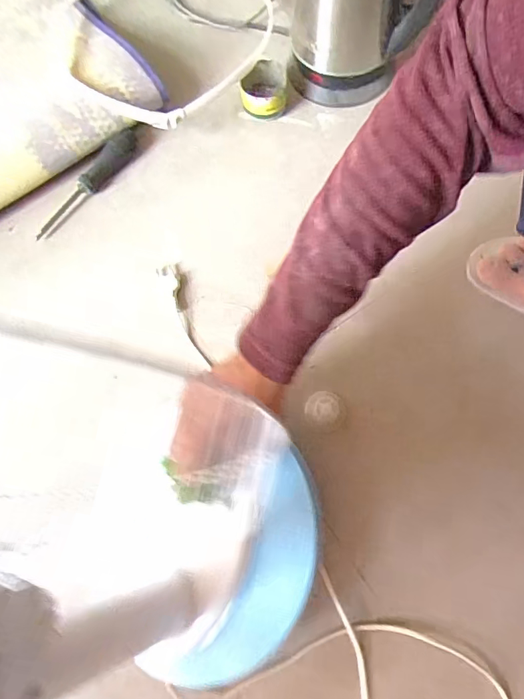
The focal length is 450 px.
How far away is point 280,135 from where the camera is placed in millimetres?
629

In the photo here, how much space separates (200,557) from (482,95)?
419 millimetres

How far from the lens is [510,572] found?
1.564 ft

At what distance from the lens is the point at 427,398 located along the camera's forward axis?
0.53 m

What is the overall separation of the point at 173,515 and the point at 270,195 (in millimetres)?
421

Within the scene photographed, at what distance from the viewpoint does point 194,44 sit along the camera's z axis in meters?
0.67

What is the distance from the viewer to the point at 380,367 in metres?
0.54

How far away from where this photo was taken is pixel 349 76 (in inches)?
23.74

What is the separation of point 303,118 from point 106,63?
26.7 centimetres

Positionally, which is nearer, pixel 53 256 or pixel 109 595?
pixel 109 595

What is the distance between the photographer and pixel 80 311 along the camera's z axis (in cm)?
59.2

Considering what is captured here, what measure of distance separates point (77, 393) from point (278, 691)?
1.299ft

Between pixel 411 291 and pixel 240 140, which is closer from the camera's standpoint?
pixel 411 291

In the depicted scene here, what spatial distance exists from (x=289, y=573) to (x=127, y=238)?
45.4 cm

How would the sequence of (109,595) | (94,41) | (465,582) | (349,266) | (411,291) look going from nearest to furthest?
(349,266), (109,595), (465,582), (411,291), (94,41)

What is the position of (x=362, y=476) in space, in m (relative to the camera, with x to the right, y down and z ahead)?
(0.114, 0.144, 0.514)

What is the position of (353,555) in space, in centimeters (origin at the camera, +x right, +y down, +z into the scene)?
(9.8, 22.0, 48.4)

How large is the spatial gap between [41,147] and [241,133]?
263mm

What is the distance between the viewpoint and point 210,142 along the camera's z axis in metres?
0.63

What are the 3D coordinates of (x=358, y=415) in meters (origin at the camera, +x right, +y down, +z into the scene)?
(0.112, 0.077, 0.526)

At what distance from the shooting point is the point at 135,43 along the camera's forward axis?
666mm

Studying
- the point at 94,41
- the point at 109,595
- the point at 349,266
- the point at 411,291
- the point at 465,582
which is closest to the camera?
the point at 349,266

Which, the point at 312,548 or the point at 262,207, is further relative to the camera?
the point at 262,207
